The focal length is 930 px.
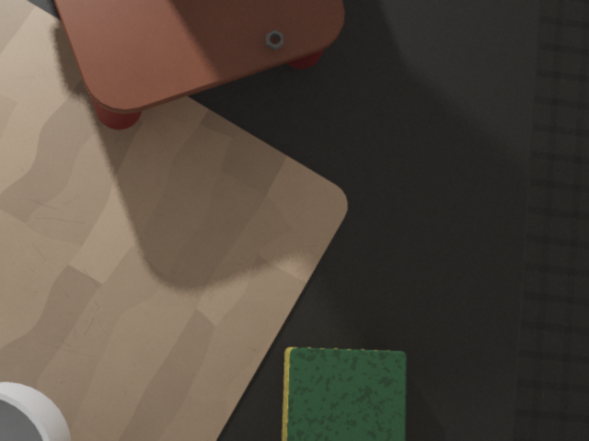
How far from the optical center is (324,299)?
2.000 feet

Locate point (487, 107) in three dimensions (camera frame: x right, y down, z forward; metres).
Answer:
(0.133, -0.078, 0.641)

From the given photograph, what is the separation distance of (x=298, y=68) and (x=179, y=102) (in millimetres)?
84

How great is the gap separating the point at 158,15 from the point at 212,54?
0.126 feet

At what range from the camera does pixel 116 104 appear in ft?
1.73

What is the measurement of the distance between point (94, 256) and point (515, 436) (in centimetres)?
111.9

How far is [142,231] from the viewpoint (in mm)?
598

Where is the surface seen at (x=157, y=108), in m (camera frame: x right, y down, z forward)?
(-0.090, -0.074, 0.609)

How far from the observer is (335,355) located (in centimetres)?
57.3

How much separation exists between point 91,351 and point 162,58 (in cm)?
19.0

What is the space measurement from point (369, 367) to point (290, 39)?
0.21 metres

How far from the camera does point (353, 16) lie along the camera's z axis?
0.64 metres

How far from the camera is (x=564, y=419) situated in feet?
5.09

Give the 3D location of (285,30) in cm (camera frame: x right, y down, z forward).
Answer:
(-0.5, -11.2, 54.6)

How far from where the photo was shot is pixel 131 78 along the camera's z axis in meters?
0.53

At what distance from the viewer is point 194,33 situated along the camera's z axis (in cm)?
53.9

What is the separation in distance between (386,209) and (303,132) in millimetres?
76

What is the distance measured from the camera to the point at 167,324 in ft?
1.94
